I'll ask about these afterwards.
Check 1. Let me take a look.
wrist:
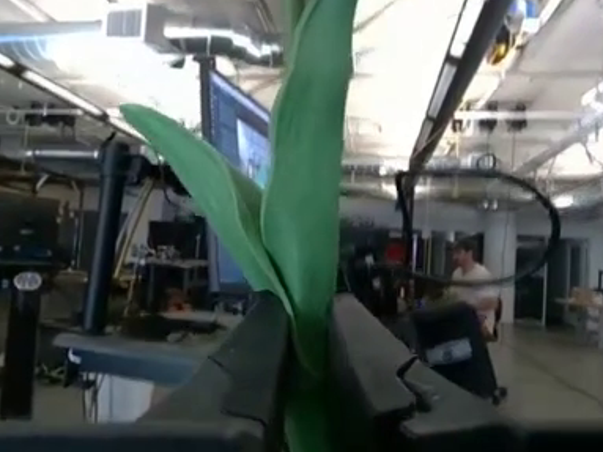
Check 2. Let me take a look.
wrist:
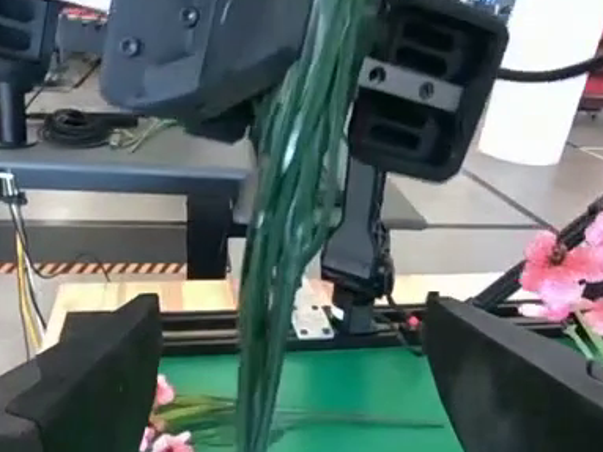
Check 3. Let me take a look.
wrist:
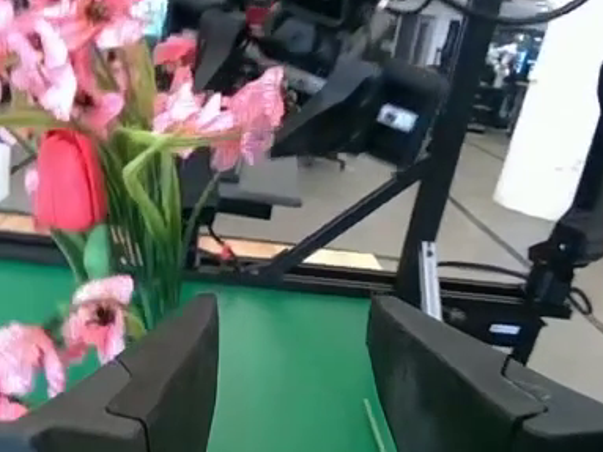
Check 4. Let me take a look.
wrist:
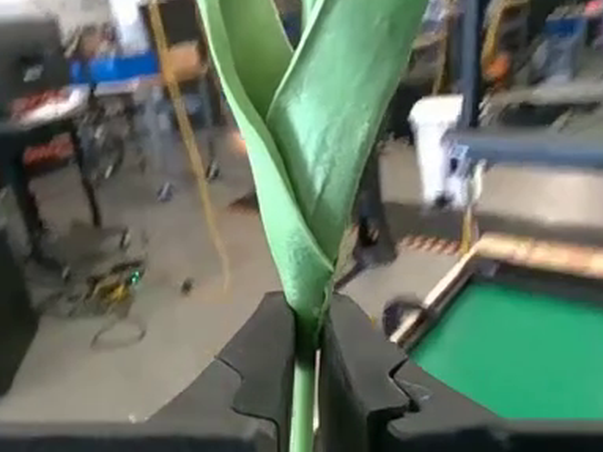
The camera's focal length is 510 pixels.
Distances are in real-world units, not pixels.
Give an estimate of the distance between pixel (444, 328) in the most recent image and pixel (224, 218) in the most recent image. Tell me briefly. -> I get 9.5 feet.
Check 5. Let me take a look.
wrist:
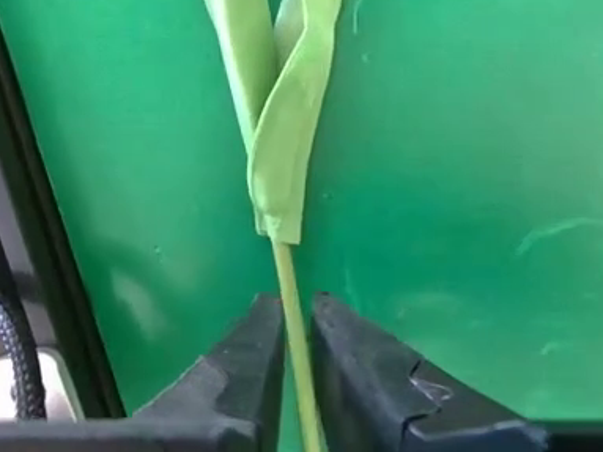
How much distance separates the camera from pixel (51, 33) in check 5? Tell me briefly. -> Somewhere near 0.4 feet.
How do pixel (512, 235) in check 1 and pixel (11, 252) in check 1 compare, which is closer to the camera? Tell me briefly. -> Pixel (11, 252) in check 1 is nearer.
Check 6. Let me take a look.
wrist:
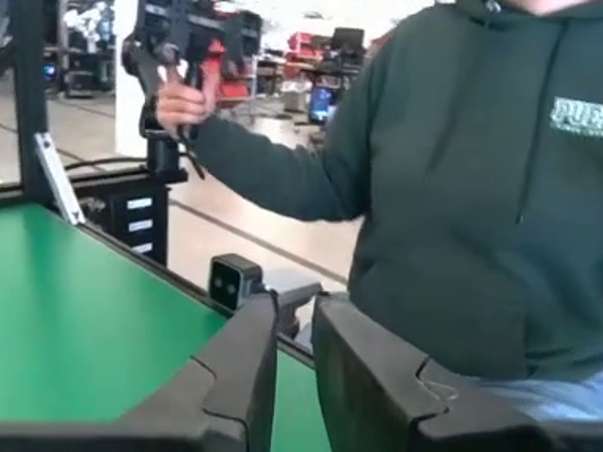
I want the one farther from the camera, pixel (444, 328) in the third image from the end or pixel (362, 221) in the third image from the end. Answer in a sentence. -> My answer is pixel (362, 221) in the third image from the end.
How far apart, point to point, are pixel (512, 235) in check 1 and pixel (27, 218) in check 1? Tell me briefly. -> ~14.7 feet
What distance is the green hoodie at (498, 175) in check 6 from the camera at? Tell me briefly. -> Estimated at 1.7 feet.
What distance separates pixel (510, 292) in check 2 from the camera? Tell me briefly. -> The depth is 2.3 feet.
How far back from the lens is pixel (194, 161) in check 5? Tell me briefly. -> Roughly 0.4 feet.
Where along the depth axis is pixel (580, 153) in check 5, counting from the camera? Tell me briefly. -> It's roughly 0.4 feet from the lens.
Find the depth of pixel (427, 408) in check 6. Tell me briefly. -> It's about 0.2 feet away.
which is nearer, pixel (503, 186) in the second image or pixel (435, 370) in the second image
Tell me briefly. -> Closer: pixel (435, 370) in the second image
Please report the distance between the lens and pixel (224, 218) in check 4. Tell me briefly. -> Approximately 11.6 feet.
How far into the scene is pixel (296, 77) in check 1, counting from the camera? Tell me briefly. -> Around 0.3 feet.
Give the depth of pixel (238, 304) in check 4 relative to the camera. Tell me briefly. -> I'd estimate 8.1 feet.
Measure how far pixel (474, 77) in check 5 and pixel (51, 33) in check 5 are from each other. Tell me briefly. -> About 0.4 feet, straight-line.
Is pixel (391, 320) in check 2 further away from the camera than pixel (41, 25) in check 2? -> yes
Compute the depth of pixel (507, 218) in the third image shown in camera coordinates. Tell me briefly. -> Roughly 13.9 feet.
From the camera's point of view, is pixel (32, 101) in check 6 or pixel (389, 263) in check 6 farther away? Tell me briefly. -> That would be pixel (32, 101) in check 6.
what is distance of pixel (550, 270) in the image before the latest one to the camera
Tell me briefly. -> About 0.4 feet from the camera.
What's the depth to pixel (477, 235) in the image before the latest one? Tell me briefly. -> It's about 0.4 feet away.
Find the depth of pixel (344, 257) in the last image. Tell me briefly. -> It's roughly 9.8 feet from the lens.
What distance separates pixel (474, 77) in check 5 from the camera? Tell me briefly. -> Close to 0.4 feet.
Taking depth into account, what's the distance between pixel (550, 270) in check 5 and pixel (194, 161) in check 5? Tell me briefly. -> About 0.3 feet, straight-line.
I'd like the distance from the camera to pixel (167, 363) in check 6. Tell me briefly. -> Roughly 1.3 feet from the viewpoint.
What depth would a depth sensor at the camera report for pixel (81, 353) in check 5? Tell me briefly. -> The depth is 0.4 feet.
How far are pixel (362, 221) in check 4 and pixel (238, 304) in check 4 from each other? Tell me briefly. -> My estimate is 2.6 feet.
